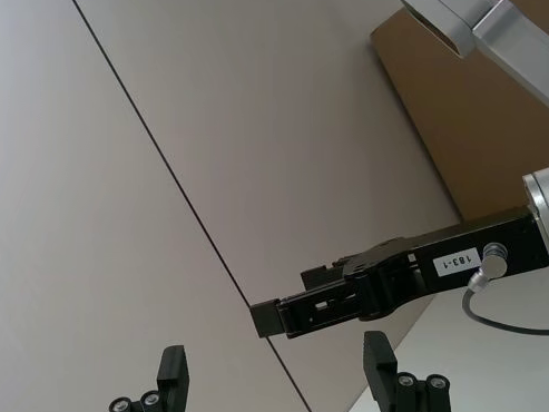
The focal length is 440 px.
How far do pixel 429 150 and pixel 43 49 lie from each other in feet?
2.34

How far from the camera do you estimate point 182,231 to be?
54.3 cm

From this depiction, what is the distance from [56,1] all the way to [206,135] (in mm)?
244

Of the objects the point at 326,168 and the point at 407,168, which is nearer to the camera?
the point at 326,168

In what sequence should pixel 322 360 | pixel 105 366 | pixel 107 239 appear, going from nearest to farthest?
pixel 105 366 < pixel 107 239 < pixel 322 360

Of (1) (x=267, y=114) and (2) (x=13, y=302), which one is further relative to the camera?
(1) (x=267, y=114)

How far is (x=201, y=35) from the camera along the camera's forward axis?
0.64 m

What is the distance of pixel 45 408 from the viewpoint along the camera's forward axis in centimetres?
39.6

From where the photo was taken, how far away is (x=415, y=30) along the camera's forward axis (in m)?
0.83

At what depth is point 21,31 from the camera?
0.49 metres

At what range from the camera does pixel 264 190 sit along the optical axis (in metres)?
0.65

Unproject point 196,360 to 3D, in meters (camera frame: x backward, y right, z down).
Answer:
(-0.503, -0.090, 0.179)

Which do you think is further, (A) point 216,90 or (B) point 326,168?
(B) point 326,168

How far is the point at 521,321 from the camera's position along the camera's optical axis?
62.6 cm

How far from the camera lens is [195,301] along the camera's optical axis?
52.5cm

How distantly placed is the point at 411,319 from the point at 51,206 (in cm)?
59.3

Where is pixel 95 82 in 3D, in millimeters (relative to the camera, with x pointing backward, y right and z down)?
(-525, -219, -150)

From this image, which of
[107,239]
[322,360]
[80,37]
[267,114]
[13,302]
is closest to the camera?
[13,302]

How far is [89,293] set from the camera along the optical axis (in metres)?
0.45

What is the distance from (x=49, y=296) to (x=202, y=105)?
0.32 metres

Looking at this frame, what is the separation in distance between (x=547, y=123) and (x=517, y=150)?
66 mm

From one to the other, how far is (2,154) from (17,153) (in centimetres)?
1.4

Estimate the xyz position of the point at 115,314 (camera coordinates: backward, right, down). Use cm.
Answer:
(-46.2, -17.1, 11.7)
